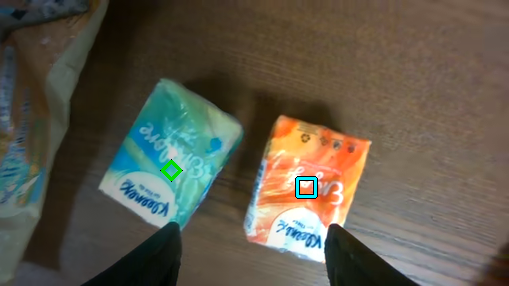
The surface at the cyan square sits 5.6 centimetres from the gripper's fingertips.
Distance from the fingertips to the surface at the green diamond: 6.8 centimetres.
